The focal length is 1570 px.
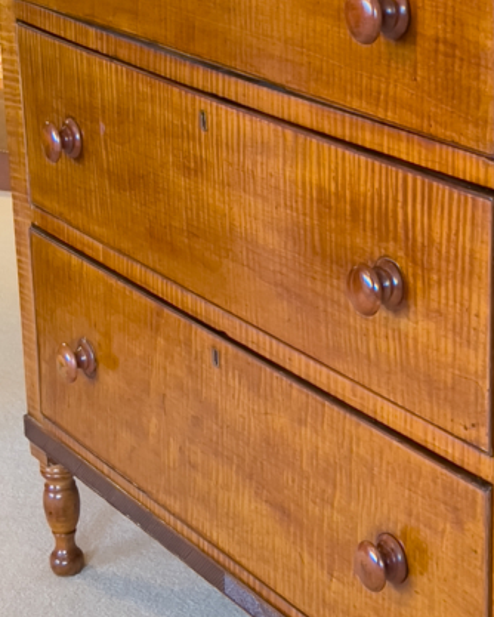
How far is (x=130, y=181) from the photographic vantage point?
1.78 meters

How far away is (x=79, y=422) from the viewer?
205cm

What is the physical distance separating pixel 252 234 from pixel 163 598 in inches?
29.5

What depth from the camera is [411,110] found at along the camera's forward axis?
1309 millimetres

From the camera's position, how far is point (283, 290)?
155 centimetres

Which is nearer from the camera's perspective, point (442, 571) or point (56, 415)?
point (442, 571)

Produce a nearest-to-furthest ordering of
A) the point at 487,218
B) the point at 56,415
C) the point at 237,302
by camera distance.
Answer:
1. the point at 487,218
2. the point at 237,302
3. the point at 56,415

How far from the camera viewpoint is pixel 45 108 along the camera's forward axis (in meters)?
1.95

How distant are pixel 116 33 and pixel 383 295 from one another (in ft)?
1.75

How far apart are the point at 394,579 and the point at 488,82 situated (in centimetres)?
50

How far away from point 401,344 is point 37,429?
0.87m

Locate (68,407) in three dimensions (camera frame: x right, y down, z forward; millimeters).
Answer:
(-232, 129, 2065)

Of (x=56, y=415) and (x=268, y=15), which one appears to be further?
(x=56, y=415)

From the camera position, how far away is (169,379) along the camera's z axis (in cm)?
180

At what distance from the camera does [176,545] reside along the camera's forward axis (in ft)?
6.10

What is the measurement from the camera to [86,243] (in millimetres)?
1925

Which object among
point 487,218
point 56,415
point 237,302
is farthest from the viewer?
point 56,415

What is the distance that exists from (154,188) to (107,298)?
8.5 inches

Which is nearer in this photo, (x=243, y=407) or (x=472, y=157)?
(x=472, y=157)

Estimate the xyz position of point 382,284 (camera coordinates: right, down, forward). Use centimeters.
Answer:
(12, -2, 138)

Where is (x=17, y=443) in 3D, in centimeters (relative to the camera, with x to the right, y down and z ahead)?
(-37, 22, 258)

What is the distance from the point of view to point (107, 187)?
6.04 ft

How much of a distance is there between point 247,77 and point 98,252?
1.47 ft
